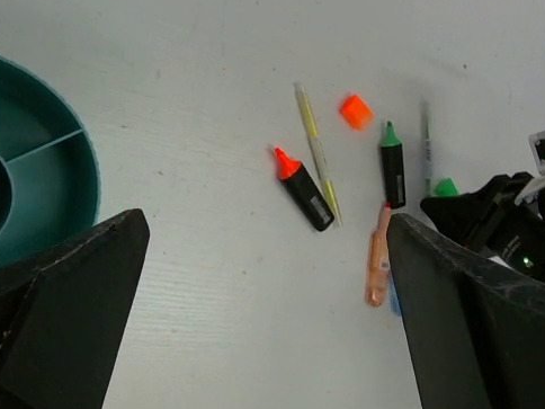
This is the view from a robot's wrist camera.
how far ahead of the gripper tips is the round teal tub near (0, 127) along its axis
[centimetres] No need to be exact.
Counting only the direction the gripper points, the round teal tub near (0, 127) is ahead of the jaw tips by 12 cm.
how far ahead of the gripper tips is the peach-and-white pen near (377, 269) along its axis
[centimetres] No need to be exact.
Counting only the direction the gripper points, the peach-and-white pen near (377, 269) is ahead of the jaw tips by 14 cm.
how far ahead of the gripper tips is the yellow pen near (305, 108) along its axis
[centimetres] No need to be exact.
Counting only the direction the gripper points, the yellow pen near (305, 108) is ahead of the jaw tips by 24 cm.
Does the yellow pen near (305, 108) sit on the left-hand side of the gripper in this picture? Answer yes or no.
no
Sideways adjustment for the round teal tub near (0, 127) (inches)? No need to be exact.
For the fingers to line up with the round teal tub near (0, 127), the hand should shift 7 in to the left.
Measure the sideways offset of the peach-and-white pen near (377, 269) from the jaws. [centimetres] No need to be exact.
The side offset from the fingertips to the peach-and-white pen near (377, 269) works out to 11 cm to the right.
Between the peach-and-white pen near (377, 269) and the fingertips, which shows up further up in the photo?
The fingertips are further up in the photo.
